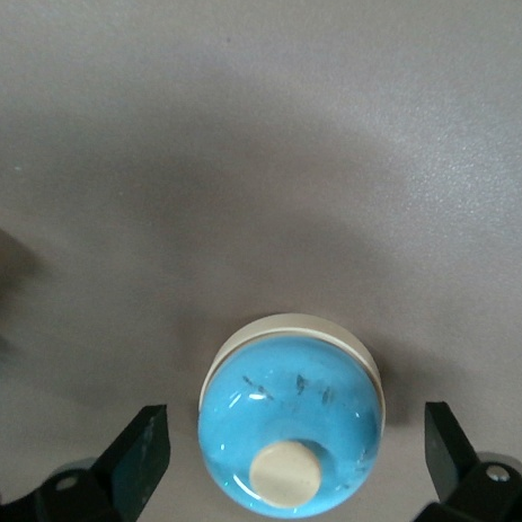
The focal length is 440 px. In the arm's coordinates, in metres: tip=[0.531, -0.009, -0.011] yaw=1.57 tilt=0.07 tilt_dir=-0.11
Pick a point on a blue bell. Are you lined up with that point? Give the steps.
Blue bell: at (291, 432)
Going straight down, the gripper lands at: (296, 411)
Gap right in the picture ≈ 0.002 m
Gap up in the picture ≈ 0.018 m (as if seen from straight overhead; perspective puts the point's pixel below the landing spot)
Picture right, in the arm's axes = (cos(yaw), sin(yaw)) = (cos(1.57), sin(1.57)) = (0.001, 1.000)
Picture up, in the arm's axes = (-sin(yaw), cos(yaw)) = (-1.000, 0.001)
Move = gap right × picture right + gap up × picture up = 0.002 × (0.001, 1.000) + 0.018 × (-1.000, 0.001) = (-0.018, 0.002) m
Target = tip + move = (0.531, -0.009) + (-0.018, 0.002) = (0.513, -0.007) m
Distance to move = √((-0.018)² + 0.002²) = 0.018 m
Lined up (within 0.02 m)? 0.018 < 0.02, so yes
